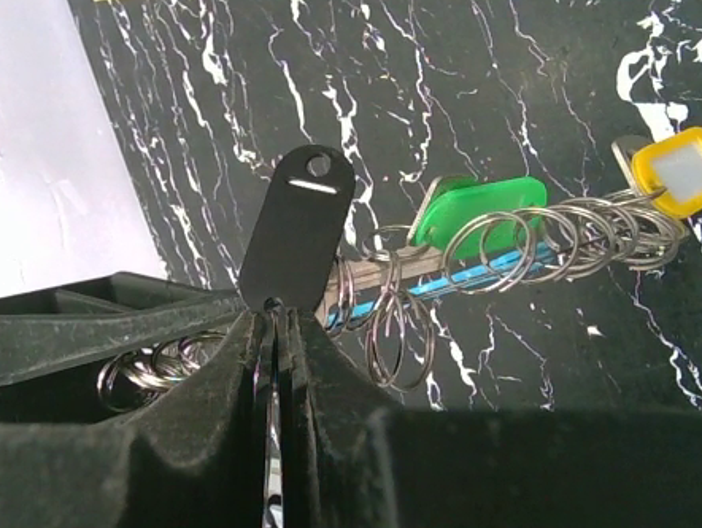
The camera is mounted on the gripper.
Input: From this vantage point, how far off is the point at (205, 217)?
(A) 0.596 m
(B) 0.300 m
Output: A
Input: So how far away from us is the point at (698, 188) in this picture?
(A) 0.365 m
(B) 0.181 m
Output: B
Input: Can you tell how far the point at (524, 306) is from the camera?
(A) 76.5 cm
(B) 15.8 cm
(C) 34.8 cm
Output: C
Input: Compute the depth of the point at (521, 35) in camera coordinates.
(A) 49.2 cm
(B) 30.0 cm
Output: B
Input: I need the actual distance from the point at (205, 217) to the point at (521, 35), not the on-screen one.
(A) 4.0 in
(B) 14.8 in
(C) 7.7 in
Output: B
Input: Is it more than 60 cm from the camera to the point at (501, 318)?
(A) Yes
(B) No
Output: B
